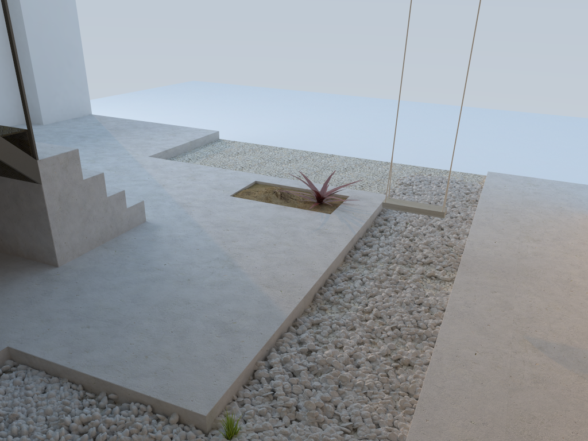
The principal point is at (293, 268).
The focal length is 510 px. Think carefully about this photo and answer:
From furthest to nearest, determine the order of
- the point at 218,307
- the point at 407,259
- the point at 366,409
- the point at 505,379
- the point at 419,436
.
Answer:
1. the point at 407,259
2. the point at 218,307
3. the point at 505,379
4. the point at 366,409
5. the point at 419,436

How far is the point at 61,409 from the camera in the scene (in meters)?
2.34

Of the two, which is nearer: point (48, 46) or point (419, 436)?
point (419, 436)

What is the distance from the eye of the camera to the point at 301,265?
11.7 ft

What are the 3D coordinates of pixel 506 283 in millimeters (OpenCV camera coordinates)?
(1487, 109, 3543)

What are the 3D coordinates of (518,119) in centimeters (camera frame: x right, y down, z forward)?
(579, -383, 1305)

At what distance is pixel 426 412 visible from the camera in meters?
2.38

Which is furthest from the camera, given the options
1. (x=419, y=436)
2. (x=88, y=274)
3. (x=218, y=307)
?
(x=88, y=274)

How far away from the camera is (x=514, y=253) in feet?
13.1

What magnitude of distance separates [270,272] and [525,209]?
9.43 feet

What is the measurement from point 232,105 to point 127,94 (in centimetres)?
343

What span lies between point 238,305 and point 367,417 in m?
1.09

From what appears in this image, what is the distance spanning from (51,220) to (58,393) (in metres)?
1.32

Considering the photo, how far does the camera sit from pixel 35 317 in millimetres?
2870

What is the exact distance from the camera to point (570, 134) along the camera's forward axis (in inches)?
456

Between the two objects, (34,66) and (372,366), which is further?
(34,66)

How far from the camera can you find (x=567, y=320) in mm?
3139

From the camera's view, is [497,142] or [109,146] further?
[497,142]

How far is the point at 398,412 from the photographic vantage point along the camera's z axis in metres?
2.43

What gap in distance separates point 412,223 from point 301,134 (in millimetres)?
6698

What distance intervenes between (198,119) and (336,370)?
33.8 feet

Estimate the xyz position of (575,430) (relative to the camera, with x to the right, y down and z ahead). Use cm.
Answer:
(128, 74, 230)

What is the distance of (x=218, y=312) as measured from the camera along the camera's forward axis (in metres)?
2.98
